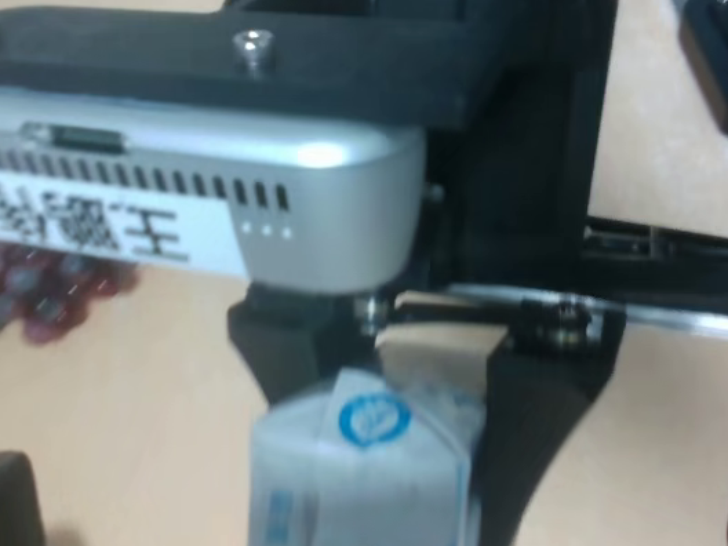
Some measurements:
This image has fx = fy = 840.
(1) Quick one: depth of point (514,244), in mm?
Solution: Approx. 173 millimeters.
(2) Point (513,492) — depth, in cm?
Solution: Approx. 18.2 centimeters.
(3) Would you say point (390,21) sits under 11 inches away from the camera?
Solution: Yes.
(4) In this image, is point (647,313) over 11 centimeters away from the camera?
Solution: Yes.
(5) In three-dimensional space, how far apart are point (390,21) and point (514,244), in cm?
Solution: Approx. 6.8 centimeters.
